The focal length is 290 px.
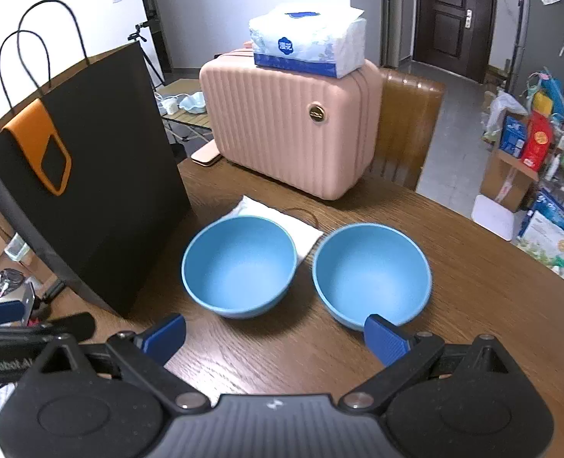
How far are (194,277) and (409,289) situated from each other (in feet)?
0.97

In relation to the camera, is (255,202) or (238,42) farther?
(238,42)

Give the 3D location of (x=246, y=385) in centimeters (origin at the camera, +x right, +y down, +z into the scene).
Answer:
(-4.5, 19.7, 32.2)

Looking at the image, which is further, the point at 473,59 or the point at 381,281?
the point at 473,59

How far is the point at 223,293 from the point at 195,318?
0.185ft

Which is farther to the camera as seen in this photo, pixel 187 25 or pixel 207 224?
pixel 187 25

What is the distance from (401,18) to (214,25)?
2.37 meters

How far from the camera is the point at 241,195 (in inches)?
21.70

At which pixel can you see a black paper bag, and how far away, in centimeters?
[83,187], 28.2 centimeters

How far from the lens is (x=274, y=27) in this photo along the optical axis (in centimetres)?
31.7

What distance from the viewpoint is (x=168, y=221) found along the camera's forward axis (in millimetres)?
478

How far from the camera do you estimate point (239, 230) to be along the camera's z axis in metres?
0.42

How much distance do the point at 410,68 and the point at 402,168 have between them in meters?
3.74

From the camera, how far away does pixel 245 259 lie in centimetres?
43.1

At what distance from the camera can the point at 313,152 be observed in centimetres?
44.3

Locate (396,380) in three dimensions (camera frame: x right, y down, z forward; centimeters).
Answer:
(2.9, 3.8, 6.1)

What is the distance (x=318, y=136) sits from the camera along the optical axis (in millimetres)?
414

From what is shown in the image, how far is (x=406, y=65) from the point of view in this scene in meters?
3.40
